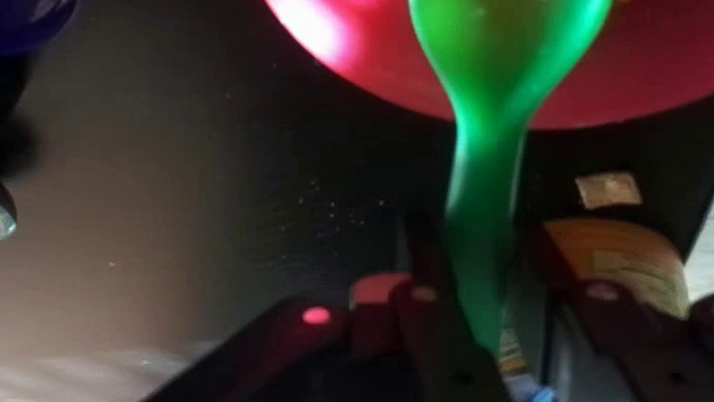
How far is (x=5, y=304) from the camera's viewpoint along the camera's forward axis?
0.402 metres

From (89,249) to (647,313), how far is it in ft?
0.912

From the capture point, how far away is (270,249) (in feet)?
1.090

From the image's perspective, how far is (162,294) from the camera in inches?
14.84

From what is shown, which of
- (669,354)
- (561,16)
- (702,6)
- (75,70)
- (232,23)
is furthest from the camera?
(75,70)

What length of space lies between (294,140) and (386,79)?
89 mm

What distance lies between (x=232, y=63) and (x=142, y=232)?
120 millimetres

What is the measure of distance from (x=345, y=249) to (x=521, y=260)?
0.182 meters

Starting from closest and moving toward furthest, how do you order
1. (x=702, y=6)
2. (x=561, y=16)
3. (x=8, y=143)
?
(x=561, y=16) < (x=702, y=6) < (x=8, y=143)

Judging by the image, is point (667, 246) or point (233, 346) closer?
point (233, 346)

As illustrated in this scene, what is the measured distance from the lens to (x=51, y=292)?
15.18 inches

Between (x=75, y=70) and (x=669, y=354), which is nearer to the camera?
(x=669, y=354)

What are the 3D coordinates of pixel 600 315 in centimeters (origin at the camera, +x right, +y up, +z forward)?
(3.8, -1.8, 12.1)

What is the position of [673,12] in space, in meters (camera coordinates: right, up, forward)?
(0.071, 0.042, 0.172)

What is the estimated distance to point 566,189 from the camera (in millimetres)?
278

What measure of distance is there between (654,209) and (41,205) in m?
0.246

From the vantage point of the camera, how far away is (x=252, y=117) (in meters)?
0.261

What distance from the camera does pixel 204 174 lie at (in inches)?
11.48

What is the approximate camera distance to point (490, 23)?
0.442 ft

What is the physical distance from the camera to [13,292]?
15.31 inches

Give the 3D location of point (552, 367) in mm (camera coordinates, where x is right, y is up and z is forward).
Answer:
(34, -29, 136)

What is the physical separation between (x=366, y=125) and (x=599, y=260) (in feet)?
0.319

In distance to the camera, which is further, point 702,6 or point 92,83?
point 92,83
